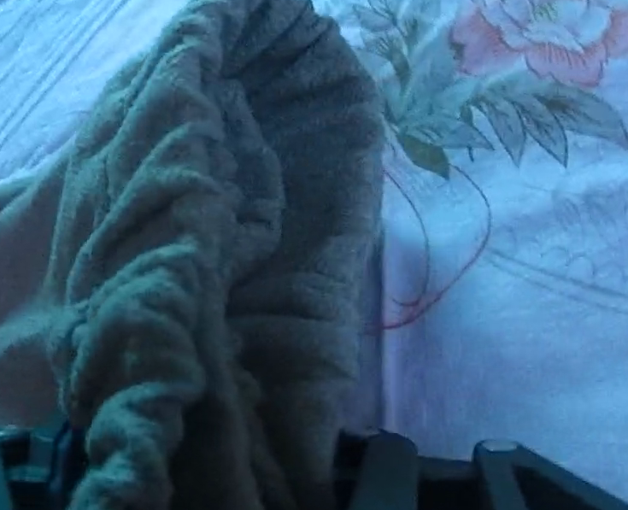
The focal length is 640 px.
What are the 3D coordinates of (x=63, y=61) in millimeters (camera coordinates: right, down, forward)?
(-160, -128, 380)

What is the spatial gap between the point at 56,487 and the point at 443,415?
0.304 feet

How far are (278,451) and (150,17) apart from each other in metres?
0.305

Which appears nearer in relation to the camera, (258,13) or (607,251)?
(258,13)

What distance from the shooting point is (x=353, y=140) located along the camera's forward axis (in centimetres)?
12.9

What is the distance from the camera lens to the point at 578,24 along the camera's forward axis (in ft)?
0.579

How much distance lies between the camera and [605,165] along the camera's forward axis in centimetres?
15.3

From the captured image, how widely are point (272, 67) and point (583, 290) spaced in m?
0.088

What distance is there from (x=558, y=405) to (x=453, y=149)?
0.083 meters

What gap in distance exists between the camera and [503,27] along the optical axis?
0.633 feet

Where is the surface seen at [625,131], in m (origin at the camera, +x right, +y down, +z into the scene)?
(0.085, -0.032, 0.154)

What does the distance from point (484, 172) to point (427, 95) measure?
3.8cm

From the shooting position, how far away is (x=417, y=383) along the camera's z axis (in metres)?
0.155

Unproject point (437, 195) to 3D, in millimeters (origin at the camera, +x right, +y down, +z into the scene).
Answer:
(35, -17, 180)

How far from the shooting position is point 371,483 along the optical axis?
0.083 meters

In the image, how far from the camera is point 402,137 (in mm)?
196

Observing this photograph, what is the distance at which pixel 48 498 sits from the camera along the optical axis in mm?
85

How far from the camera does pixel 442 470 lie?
0.093 m

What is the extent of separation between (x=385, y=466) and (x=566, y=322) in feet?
0.241
